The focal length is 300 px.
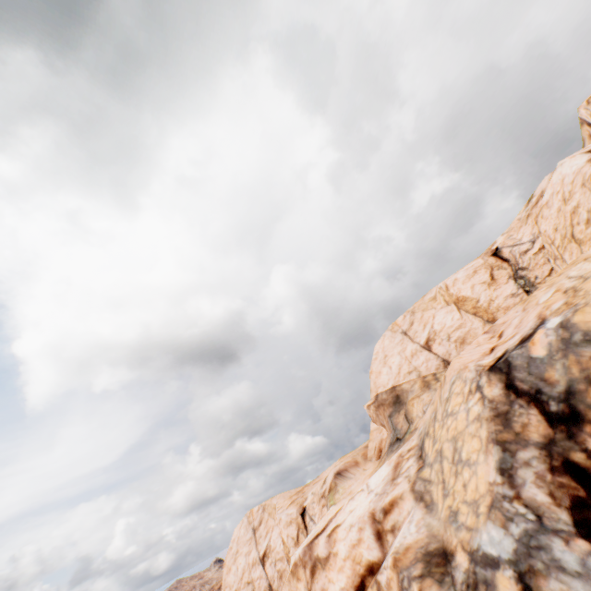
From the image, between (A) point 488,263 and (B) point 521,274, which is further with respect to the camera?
(A) point 488,263

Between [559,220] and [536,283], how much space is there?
8.77 m

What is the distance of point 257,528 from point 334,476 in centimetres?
2264

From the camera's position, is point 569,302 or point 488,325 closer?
point 569,302

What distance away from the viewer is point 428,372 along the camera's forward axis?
34375mm

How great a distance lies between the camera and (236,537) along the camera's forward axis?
48.5 m

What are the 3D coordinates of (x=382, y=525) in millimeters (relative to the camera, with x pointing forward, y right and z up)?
(14172, 4185, -11050)

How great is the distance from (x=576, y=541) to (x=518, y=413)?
12.7 feet

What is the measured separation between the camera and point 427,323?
3750 cm

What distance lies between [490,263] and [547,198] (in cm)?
1123

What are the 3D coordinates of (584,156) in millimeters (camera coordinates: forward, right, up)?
(15969, 15594, 7510)

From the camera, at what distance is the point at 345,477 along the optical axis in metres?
33.8

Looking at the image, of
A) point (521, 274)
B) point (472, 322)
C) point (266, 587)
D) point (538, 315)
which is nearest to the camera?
point (538, 315)

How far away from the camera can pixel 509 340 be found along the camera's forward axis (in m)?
13.4

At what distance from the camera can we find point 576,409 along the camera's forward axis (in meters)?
10.1

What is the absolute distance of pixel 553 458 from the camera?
9.77 metres

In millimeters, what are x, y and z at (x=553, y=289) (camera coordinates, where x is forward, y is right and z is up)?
(14469, 12638, 294)

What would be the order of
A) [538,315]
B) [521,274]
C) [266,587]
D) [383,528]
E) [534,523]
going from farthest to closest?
[266,587] → [521,274] → [383,528] → [538,315] → [534,523]

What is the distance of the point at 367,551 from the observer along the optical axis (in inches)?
558

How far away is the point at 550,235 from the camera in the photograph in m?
18.5

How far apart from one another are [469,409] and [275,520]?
43760 millimetres

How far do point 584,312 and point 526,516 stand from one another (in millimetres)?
7124

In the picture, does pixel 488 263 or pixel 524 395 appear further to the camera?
pixel 488 263
